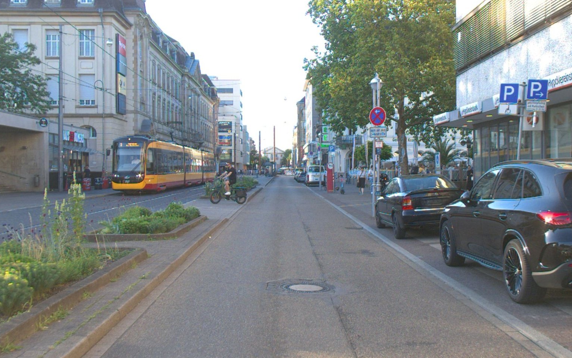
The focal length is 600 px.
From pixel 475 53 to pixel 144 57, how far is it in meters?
57.3

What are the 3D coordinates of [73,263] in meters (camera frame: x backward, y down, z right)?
(-7.55, 1.00, -2.64)

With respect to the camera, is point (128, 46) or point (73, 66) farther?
point (128, 46)

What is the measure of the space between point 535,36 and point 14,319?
1510 cm

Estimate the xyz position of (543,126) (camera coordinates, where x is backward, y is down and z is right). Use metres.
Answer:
(-16.87, -1.41, 7.29)

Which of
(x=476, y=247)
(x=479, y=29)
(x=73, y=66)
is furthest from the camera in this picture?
(x=73, y=66)

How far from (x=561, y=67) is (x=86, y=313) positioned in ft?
42.8

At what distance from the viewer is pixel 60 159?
42.6 metres

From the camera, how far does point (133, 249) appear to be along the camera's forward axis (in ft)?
33.1

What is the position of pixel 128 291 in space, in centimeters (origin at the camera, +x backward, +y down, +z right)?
(-721, 127, -188)

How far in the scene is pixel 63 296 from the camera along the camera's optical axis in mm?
6332

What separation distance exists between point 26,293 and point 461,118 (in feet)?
56.5

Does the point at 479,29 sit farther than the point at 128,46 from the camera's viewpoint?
No

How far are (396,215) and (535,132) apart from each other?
664 centimetres

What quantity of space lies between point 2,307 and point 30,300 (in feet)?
0.85

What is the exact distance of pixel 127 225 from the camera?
40.8 feet

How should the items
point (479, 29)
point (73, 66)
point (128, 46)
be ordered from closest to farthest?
point (479, 29)
point (73, 66)
point (128, 46)

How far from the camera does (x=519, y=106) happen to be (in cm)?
1299

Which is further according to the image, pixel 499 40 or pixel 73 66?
pixel 73 66

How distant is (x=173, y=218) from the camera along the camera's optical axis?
15.6 meters

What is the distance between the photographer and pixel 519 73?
17.5 meters

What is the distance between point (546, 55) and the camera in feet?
51.5

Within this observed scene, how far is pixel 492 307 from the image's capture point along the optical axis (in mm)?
6900
